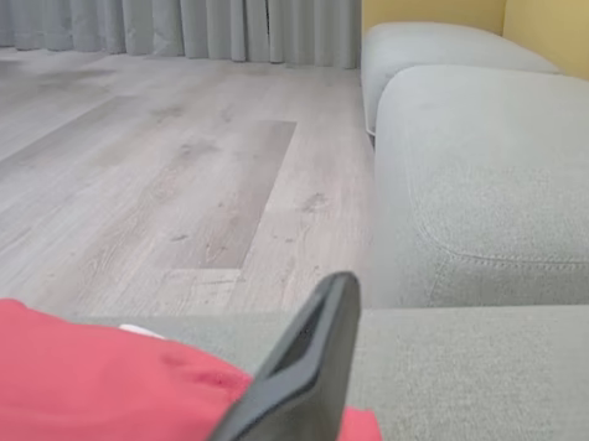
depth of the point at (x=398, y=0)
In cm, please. 267.0cm
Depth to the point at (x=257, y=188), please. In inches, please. 65.5in
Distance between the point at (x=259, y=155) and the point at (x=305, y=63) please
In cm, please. 181.3cm
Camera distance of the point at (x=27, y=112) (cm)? 240.0cm
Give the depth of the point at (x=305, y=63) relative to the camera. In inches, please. 141.9in
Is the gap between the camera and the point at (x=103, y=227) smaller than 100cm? no
